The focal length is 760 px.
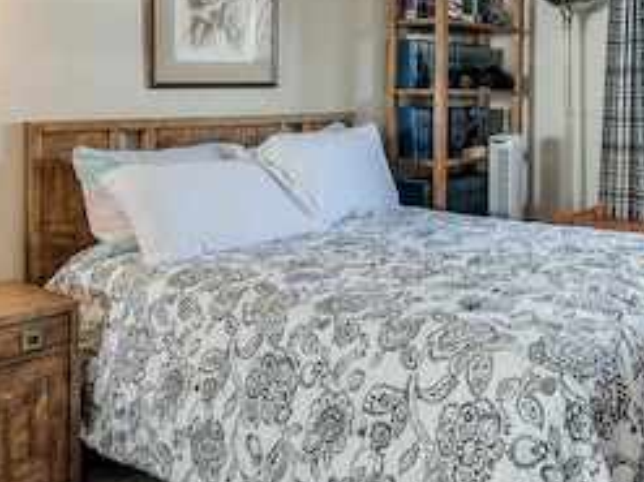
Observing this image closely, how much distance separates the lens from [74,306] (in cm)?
270

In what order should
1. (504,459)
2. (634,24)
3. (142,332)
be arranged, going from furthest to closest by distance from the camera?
(634,24) → (142,332) → (504,459)

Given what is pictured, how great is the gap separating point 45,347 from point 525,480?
1.64 m

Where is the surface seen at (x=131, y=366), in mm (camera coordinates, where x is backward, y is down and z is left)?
(-2582, 359, 551)

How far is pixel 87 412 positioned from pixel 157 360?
1.42ft

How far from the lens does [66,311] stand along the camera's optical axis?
2.67m

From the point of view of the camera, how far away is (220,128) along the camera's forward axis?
354 centimetres

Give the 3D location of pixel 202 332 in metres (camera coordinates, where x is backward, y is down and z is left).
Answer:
(-2.36, 0.24, 0.32)

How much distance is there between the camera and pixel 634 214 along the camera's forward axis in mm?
3987

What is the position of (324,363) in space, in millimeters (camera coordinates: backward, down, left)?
(-2007, 293, -23)

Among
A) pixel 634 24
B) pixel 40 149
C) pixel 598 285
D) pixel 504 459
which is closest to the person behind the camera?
pixel 504 459

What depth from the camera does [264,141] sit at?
142 inches

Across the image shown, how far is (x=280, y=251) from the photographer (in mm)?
2767

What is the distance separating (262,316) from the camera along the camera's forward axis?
2.21m

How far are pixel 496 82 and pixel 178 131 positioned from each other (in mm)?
1937

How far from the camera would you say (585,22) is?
4196mm

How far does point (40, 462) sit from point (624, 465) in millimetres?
1783

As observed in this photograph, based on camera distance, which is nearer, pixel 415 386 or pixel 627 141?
pixel 415 386

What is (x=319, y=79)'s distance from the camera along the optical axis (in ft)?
12.9

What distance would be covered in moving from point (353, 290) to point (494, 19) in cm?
277

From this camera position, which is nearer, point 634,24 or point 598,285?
point 598,285

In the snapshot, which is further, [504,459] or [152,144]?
[152,144]

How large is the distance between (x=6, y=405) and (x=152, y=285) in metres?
0.51
